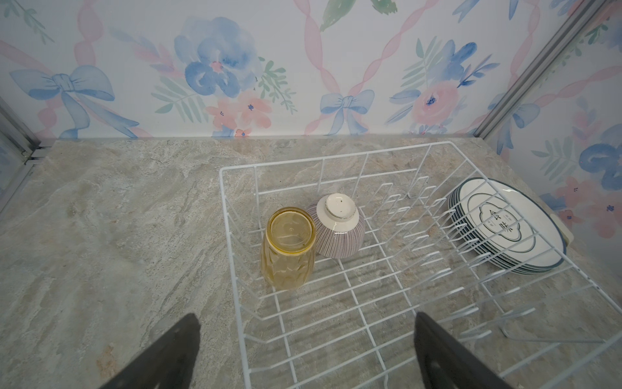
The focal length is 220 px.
The along-axis distance from the fingertips to the dish rack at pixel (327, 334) works out to 14 cm.
Getting the TCP in line with the dish rack takes 3 cm to the right and 21 cm down.
The approach depth from the fingertips to the ribbed bowl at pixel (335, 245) is about 21 cm.
Relative to the jaws, the side-to-side position of the ribbed bowl is 5 cm to the right.
